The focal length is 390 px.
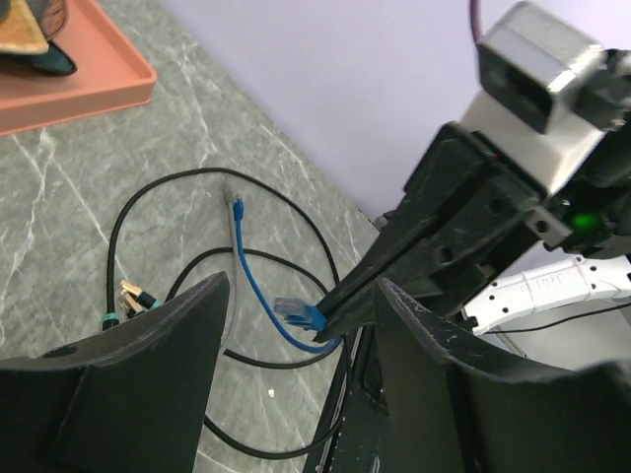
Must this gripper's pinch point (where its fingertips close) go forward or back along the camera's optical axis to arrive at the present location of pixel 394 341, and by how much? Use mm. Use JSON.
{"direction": "back", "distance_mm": 41}

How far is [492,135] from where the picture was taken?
193mm

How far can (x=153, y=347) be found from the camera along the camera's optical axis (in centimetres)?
8.4

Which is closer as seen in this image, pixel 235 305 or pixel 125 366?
pixel 125 366

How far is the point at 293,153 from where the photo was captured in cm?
70.2

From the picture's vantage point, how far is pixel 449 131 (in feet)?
0.642

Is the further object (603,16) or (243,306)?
(603,16)

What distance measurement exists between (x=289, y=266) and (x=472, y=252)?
1.219 feet

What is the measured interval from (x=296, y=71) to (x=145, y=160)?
345mm

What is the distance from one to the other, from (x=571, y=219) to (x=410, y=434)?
0.245 meters

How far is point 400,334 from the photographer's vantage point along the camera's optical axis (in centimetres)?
10.1

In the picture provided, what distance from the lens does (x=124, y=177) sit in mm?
440

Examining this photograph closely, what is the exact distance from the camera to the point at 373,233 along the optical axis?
2.490 feet

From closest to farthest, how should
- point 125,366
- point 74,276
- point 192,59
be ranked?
point 125,366 < point 74,276 < point 192,59

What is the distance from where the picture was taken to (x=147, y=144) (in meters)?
0.486

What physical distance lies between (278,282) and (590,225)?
359 millimetres

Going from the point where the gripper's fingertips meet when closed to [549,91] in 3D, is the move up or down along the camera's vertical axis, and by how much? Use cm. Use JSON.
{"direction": "up", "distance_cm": 7.4}

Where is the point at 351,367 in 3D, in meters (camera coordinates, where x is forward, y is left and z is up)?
(0.533, -0.051, -0.177)

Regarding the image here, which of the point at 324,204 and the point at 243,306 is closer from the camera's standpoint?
the point at 243,306

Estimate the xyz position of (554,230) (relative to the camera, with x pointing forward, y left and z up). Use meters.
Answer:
(0.178, -0.112, 0.004)

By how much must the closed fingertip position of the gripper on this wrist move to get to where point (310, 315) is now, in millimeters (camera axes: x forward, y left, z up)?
(30, -4, -18)

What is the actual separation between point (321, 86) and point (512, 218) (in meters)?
0.587

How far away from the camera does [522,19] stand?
0.152 metres

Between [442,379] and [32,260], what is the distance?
1.248 ft

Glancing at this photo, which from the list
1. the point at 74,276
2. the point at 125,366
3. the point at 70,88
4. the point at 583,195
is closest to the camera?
the point at 125,366

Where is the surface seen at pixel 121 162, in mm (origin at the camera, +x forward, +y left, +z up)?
(447, 224, 90)

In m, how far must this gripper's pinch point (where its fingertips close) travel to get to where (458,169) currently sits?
0.098
